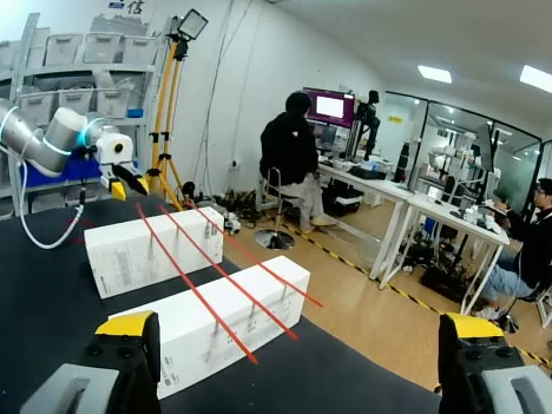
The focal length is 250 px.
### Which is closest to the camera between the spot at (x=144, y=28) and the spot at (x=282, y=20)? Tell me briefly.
The spot at (x=144, y=28) is closest.

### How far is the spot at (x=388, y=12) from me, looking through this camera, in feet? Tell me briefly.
The spot at (x=388, y=12) sits about 6.5 ft away.

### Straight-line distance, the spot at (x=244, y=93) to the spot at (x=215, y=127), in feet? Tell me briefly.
Approximately 1.9 ft.

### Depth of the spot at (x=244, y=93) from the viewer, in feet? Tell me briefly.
It's 9.2 ft away.

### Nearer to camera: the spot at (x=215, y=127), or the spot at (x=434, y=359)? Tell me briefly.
The spot at (x=434, y=359) is nearer the lens.

